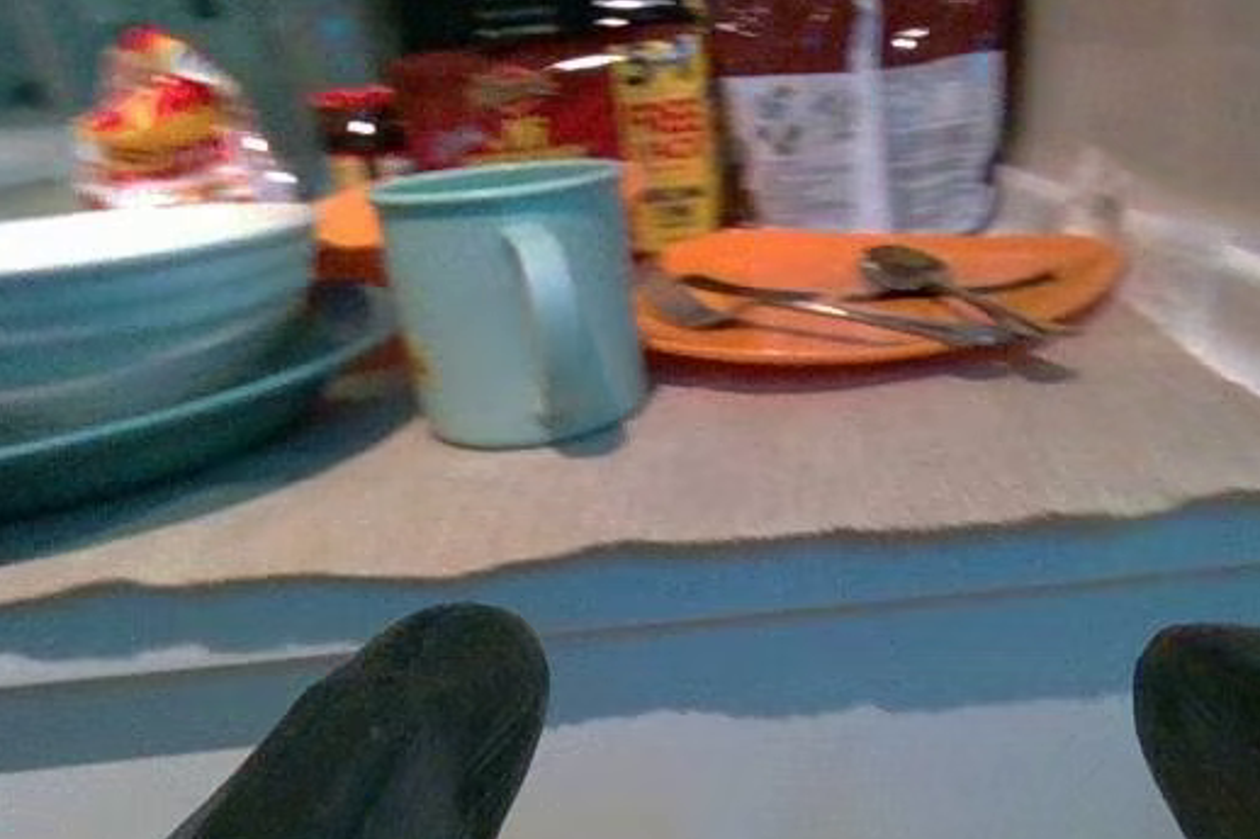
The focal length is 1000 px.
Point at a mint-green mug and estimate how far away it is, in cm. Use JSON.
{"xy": [507, 256], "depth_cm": 28.1}
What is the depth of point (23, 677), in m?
0.264
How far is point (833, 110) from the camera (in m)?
0.527
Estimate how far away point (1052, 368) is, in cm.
34.5
